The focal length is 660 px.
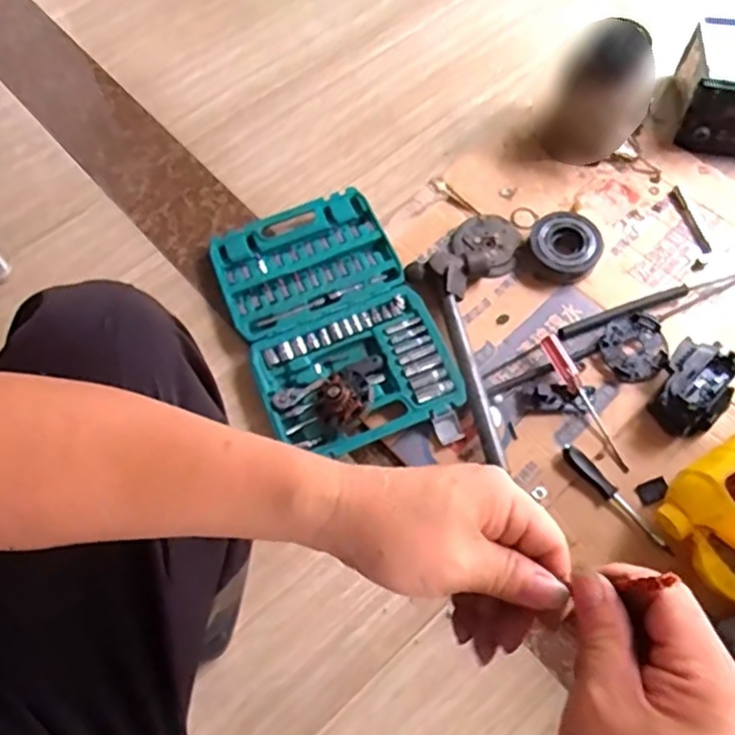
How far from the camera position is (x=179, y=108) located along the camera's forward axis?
1153 mm

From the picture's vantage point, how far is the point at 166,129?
1143mm

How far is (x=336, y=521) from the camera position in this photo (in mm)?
305

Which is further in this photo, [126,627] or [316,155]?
[316,155]

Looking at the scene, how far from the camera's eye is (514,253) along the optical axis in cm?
98.6

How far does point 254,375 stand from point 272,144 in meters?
0.46

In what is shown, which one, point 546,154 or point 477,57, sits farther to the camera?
point 477,57

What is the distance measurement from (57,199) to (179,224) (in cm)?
20.7

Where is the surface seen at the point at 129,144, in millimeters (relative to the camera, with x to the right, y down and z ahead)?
(-406, -380, 1117)

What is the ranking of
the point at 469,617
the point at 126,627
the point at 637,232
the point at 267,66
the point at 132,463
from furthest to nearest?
1. the point at 267,66
2. the point at 637,232
3. the point at 126,627
4. the point at 469,617
5. the point at 132,463

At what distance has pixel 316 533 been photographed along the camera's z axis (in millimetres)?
313

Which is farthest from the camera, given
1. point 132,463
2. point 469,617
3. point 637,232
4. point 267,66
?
point 267,66

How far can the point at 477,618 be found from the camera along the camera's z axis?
1.124ft

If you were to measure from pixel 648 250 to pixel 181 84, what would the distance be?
2.805 ft

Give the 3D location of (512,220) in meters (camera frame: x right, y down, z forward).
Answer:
(0.224, -0.227, 1.014)

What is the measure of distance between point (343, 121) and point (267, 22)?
316 mm

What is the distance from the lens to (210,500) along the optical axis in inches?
11.99

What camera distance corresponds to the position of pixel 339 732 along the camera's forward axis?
0.73 meters

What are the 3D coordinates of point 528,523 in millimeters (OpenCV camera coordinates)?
(77, 75, 315)

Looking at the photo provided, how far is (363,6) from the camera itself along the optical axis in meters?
1.32

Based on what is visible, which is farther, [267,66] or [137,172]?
[267,66]

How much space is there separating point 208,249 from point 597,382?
60.0 centimetres

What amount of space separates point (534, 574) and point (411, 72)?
1104 mm
